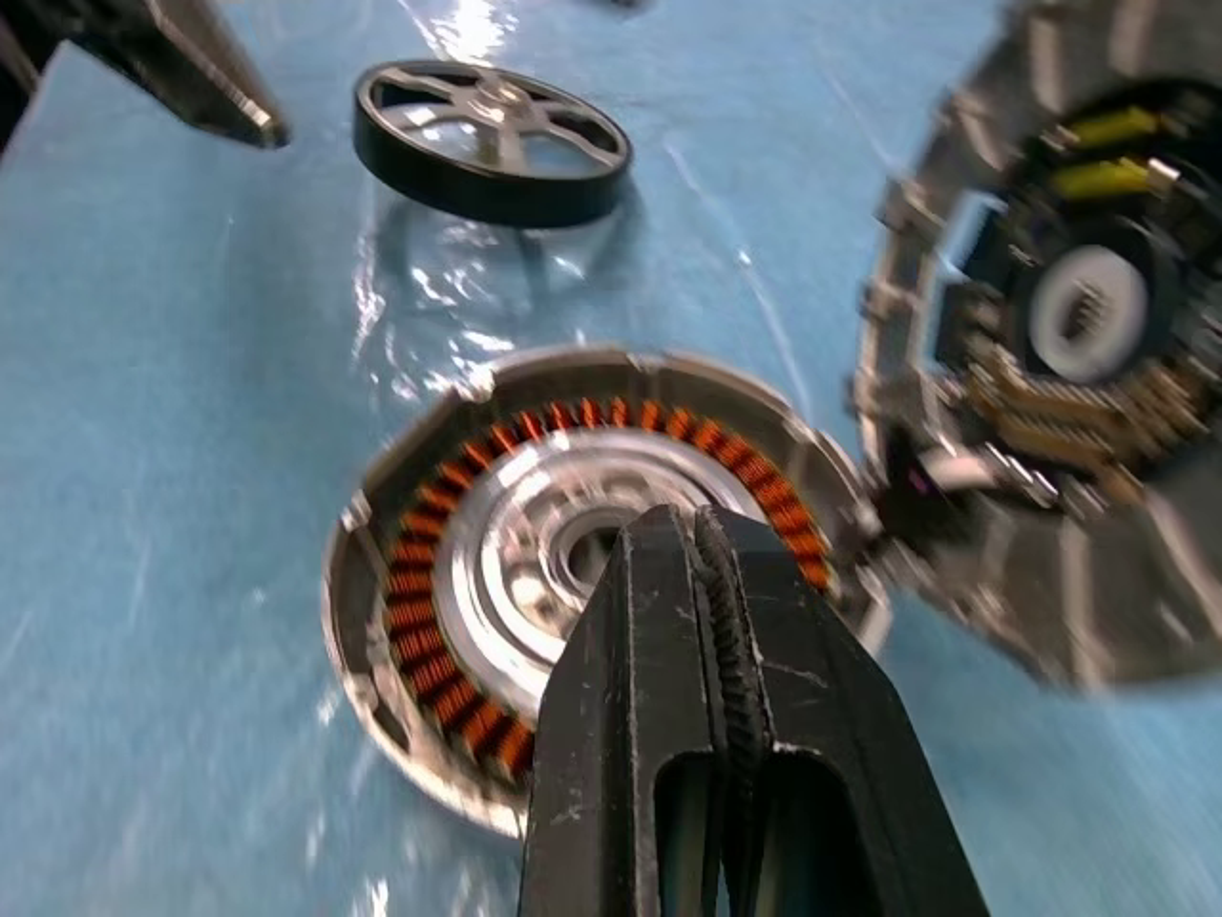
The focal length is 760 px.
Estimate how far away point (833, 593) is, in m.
0.133
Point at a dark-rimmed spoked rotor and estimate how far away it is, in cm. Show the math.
Pixel: (491, 138)
Opposite edges: (354, 118), (624, 172)
Size in pixels = sqrt((624 - 354)^2 + (172 - 118)^2) = 275 px
Physical size: about 7.8 cm
Distance from the camera = focal length * physical size / size in pixels = 760 * 7.8 / 275 = 21.6 cm
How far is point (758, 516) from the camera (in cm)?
13.9
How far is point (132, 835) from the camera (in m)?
0.129
